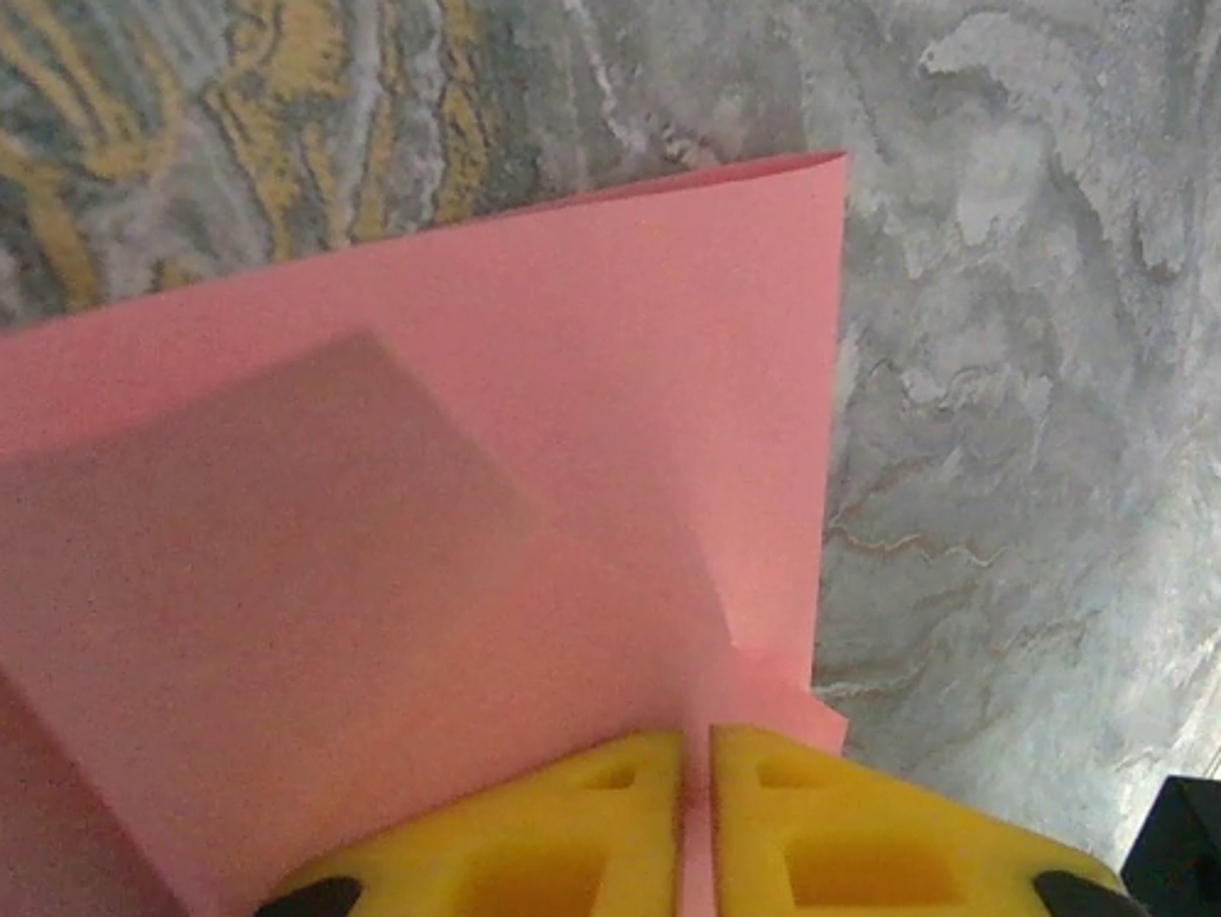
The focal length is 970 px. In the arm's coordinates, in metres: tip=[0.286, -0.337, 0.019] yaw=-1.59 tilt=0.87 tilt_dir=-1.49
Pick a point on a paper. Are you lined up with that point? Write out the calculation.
Paper: at (317, 545)
Going straight down, the gripper lands at: (672, 769)
Error right in the picture ≈ -0.032 m
Error up in the picture ≈ 0.038 m
Picture right, in the arm's axes = (cos(yaw), sin(yaw)) = (cos(-1.59), sin(-1.59)) = (-0.019, -1.000)
Picture up, in the arm's axes = (-sin(yaw), cos(yaw)) = (1.000, -0.019)
Move = error right × picture right + error up × picture up = -0.032 × (-0.019, -1.000) + 0.038 × (1.000, -0.019) = (0.039, 0.031) m
New position = tip + move = (0.286, -0.337) + (0.039, 0.031) = (0.325, -0.306) m
Length of the move = √(0.039² + 0.031²) = 0.050 m
Lined up (within 0.02 m)? 0.050 ≥ 0.02, so no
